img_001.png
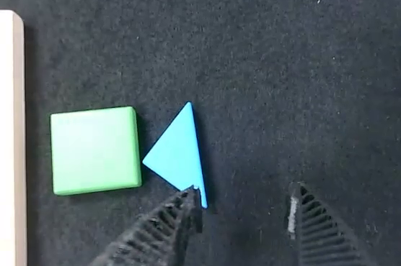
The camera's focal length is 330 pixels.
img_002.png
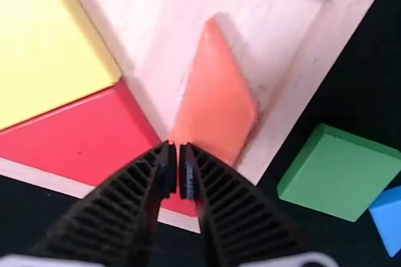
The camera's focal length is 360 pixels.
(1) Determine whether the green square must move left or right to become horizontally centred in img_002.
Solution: left
